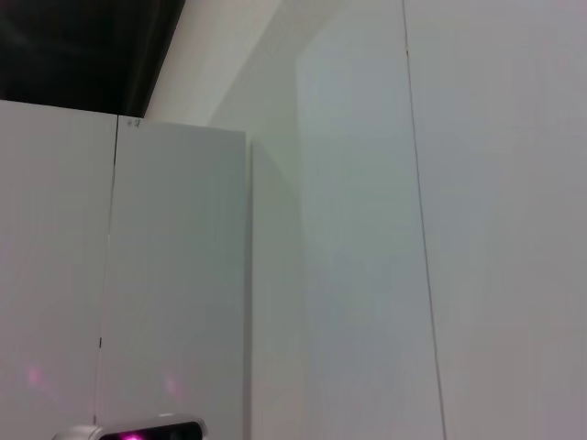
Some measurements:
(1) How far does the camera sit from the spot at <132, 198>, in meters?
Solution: 1.433 m
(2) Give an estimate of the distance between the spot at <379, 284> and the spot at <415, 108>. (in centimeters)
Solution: 27.5 cm
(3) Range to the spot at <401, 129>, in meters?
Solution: 0.851 m
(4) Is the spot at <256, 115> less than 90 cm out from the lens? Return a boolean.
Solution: False
